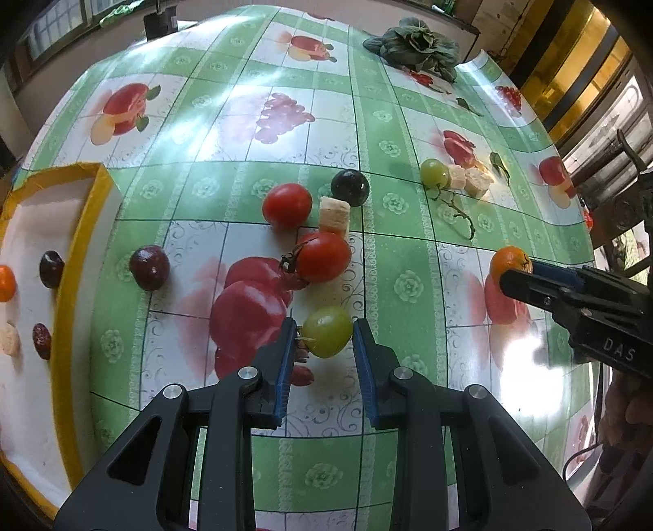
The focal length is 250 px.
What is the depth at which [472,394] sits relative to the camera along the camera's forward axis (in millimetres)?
64

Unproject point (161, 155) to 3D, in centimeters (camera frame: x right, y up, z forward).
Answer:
(-15.1, 10.4, 18.1)

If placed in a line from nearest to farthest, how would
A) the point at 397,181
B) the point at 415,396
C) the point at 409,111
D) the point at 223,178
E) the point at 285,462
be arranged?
the point at 415,396 → the point at 285,462 → the point at 223,178 → the point at 397,181 → the point at 409,111

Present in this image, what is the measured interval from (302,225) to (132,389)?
0.541ft

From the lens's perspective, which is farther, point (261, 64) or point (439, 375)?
point (261, 64)

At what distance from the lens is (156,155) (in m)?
0.18

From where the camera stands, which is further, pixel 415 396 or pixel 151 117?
pixel 151 117

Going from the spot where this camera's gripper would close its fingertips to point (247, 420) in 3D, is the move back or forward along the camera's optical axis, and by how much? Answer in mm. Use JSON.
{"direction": "back", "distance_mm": 65}

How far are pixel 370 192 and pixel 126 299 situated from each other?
202 millimetres

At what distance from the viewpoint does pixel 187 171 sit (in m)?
0.18

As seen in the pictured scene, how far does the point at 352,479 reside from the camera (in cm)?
11.5

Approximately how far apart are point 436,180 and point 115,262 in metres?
0.27

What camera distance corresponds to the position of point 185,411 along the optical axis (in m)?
0.06

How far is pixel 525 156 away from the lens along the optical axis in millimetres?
281

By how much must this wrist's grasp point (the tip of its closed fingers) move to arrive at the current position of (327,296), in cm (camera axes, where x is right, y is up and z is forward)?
(0.3, 1.6, 2.8)

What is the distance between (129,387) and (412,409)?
6.50 inches

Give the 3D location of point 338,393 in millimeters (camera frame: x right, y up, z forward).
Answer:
(9, -75, 137)

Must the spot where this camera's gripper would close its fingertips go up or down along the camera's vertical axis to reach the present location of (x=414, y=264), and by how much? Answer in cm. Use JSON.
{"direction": "up", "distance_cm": 3.6}

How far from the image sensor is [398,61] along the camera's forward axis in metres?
0.31

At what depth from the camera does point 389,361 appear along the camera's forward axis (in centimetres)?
8.9

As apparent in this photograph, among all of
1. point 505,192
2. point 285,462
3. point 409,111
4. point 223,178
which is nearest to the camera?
point 285,462

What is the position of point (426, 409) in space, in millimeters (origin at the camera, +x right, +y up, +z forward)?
(31, -42, 62)

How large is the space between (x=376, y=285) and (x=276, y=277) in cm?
6.6

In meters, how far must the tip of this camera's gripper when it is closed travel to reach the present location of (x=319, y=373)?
0.03

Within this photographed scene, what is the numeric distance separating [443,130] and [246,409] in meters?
0.34

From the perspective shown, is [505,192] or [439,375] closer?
[439,375]

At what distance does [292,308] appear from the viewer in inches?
5.98
